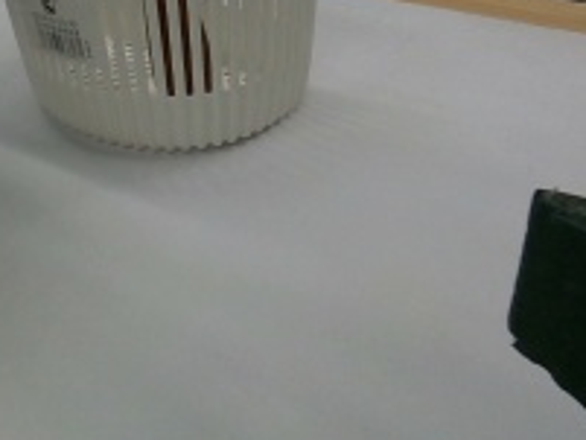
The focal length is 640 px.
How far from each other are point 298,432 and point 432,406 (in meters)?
0.039

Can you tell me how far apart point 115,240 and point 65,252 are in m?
0.019

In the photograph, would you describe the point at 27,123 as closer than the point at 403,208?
No

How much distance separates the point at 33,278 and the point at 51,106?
0.338 ft

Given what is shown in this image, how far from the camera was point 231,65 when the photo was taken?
26.1 centimetres

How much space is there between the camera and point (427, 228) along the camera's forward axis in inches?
9.84

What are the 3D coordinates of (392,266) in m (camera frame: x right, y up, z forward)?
(0.033, -0.016, 0.234)

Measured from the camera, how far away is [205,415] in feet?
0.603

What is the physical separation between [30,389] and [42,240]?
6.9cm

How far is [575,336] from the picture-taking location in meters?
0.091

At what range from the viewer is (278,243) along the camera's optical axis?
0.240 m

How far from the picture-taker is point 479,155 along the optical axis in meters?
0.287

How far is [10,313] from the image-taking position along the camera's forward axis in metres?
0.208

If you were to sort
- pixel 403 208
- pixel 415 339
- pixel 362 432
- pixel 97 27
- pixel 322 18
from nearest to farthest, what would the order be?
pixel 362 432, pixel 415 339, pixel 97 27, pixel 403 208, pixel 322 18

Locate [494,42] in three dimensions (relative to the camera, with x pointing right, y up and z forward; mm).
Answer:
(108, 98, 369)

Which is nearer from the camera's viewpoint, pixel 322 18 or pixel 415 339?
pixel 415 339

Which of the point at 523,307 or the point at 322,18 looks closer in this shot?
the point at 523,307

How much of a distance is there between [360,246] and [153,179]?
9.1 centimetres

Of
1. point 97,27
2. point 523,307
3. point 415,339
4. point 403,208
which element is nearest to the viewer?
point 523,307

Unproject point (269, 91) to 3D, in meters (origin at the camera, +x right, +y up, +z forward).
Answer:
(-0.011, 0.057, 0.282)

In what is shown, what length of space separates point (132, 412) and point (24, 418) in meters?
0.032

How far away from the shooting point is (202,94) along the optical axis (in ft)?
0.861

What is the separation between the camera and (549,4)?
1.442 feet
